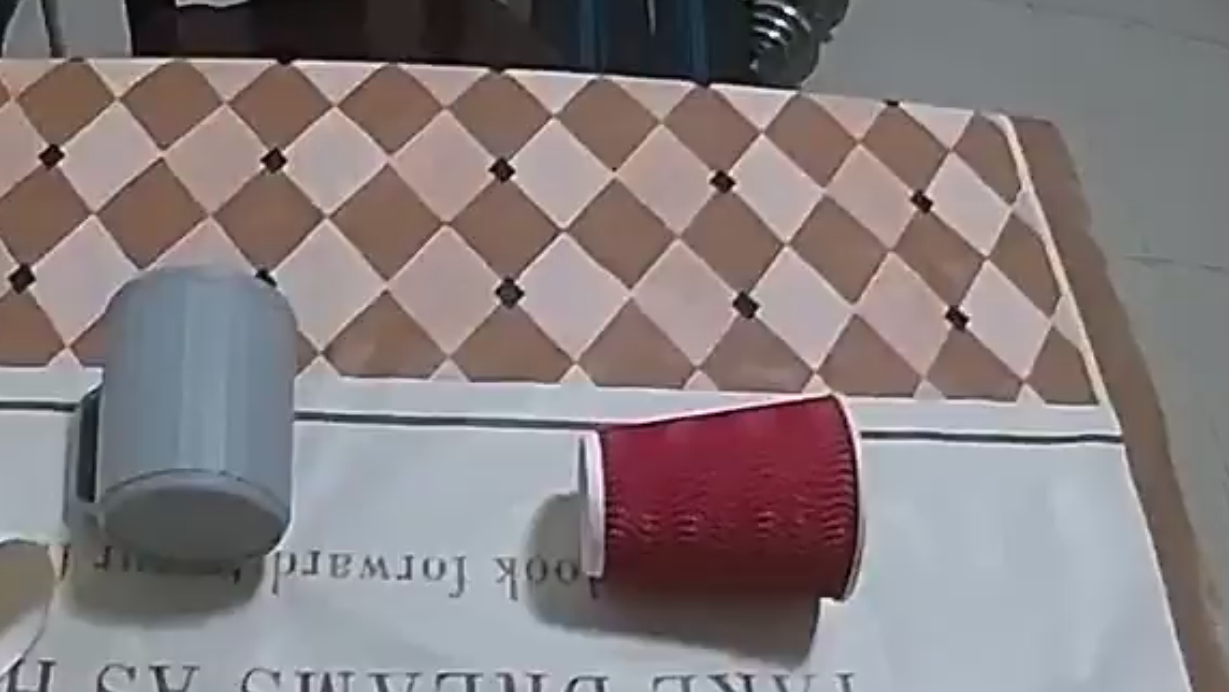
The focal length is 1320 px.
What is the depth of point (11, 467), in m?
0.554
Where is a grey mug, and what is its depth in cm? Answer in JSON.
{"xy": [192, 407], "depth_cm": 49.1}
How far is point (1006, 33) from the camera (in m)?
1.982
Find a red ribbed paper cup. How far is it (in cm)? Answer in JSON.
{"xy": [729, 503], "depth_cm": 50.5}
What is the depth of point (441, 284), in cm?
63.5
